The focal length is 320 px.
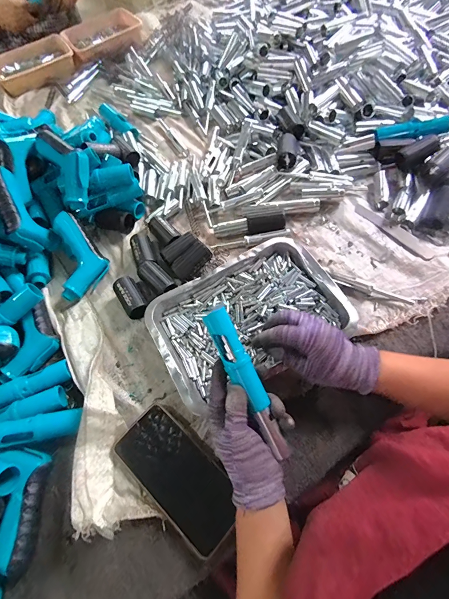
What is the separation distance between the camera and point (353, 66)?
23.89 inches

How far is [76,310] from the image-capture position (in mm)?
493

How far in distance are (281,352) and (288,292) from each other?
0.373ft

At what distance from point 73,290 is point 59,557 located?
1.087 feet

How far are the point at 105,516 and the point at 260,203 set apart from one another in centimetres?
48.2

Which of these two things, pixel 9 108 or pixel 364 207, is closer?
pixel 364 207

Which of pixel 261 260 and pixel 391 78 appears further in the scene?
pixel 391 78

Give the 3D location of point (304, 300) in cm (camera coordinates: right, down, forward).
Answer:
(11.4, 0.2, 45.8)

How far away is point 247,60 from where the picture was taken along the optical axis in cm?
67.4

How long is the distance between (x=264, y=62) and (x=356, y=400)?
0.662m

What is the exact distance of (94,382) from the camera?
402mm

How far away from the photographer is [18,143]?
0.511 metres

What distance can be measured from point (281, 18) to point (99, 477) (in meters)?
0.884

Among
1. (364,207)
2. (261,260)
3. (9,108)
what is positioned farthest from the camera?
(9,108)

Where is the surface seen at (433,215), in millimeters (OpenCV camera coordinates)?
(324, -130, 497)

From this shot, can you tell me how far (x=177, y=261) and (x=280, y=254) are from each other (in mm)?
159

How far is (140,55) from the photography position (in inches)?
32.84

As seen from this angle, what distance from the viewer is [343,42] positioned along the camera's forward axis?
0.623 metres

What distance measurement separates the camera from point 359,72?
601mm

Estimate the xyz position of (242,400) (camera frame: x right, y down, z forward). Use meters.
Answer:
(0.019, 0.107, 0.341)

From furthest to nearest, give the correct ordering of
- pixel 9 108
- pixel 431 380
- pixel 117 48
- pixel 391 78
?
pixel 117 48, pixel 9 108, pixel 391 78, pixel 431 380

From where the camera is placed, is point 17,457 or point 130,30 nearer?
point 17,457

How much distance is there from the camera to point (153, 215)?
554 millimetres
